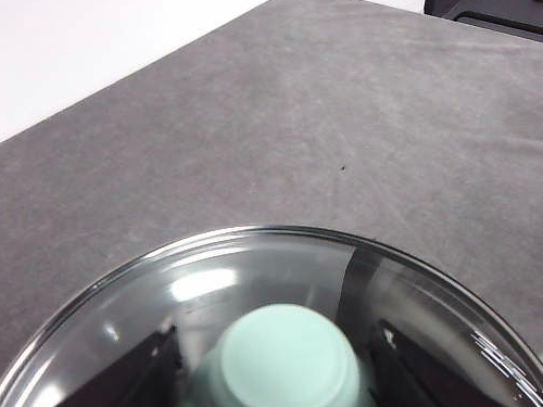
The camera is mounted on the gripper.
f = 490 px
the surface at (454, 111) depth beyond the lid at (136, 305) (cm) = 34.9
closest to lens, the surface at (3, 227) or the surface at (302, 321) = surface at (302, 321)
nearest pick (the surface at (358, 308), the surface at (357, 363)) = surface at (357, 363)
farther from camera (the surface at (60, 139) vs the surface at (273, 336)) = surface at (60, 139)
